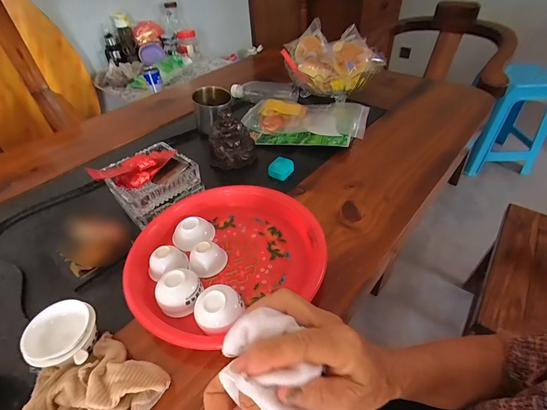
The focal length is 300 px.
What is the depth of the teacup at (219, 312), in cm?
33.8
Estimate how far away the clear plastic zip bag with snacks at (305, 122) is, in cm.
68.3
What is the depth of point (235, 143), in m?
0.562
